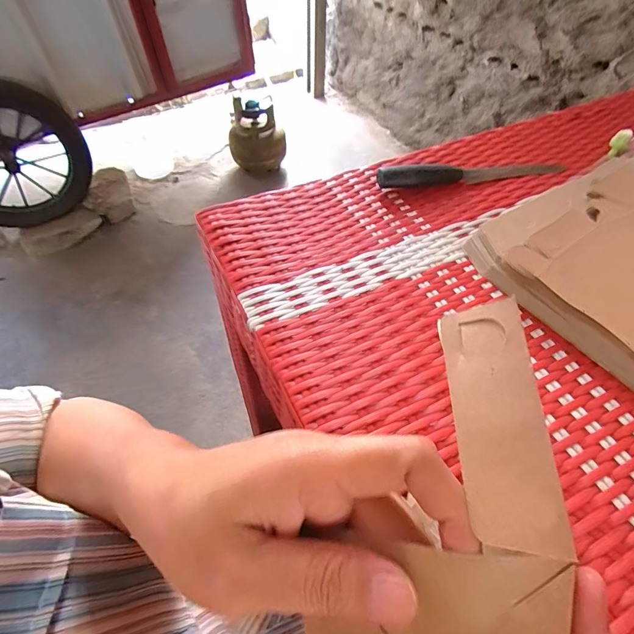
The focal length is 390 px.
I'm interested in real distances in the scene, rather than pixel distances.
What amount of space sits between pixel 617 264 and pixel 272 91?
2.342 meters

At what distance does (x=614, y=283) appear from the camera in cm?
34.9

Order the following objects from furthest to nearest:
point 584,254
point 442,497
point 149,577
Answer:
point 584,254 > point 149,577 > point 442,497

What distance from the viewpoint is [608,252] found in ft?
1.223

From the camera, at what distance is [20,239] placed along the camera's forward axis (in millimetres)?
1357

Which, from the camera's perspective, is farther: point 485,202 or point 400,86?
point 400,86

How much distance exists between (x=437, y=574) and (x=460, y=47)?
6.073 feet

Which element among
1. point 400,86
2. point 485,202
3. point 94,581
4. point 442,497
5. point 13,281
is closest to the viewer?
point 442,497

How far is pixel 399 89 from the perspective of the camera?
2.004m

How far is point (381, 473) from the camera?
0.408 feet

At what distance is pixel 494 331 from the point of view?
0.152m

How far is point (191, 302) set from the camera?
1289 millimetres

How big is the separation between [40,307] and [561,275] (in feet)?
4.871

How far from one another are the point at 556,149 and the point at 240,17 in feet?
4.811

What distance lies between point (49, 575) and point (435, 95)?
1951mm

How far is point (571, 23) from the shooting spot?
1165mm

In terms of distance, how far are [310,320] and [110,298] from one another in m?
1.189

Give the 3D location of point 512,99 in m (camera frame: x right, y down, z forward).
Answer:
(0.707, -0.787, 1.404)

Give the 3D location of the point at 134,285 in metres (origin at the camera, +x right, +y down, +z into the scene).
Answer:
(-0.623, -0.107, 1.328)

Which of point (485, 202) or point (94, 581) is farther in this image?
point (485, 202)

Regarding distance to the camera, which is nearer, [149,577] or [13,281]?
[149,577]

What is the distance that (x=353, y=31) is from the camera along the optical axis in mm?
2014

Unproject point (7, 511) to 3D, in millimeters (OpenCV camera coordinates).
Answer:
(-144, 90, 181)
